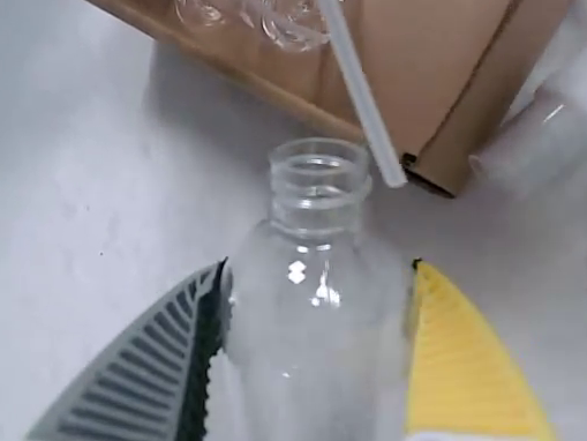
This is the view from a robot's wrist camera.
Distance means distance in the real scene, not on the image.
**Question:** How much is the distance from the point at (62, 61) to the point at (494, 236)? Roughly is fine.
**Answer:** 24 centimetres

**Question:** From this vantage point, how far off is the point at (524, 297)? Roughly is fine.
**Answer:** 15 centimetres

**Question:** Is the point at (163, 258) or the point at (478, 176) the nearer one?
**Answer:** the point at (478, 176)

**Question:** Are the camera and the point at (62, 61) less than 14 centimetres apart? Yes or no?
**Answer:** no

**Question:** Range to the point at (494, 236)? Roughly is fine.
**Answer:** 15 centimetres

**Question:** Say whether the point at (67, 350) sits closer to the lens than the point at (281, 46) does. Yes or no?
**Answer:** no

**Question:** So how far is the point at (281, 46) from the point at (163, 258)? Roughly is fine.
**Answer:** 10 centimetres

